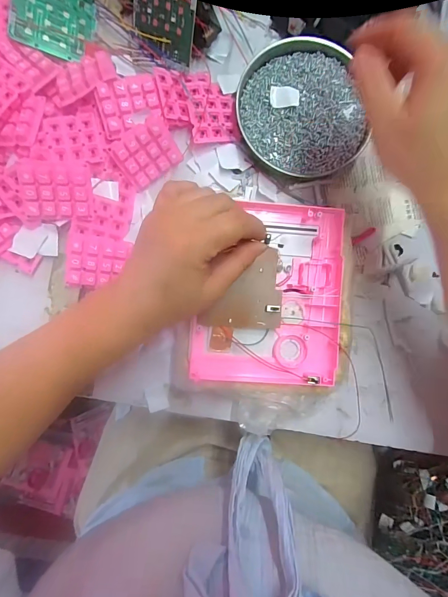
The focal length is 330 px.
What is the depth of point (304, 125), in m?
0.324
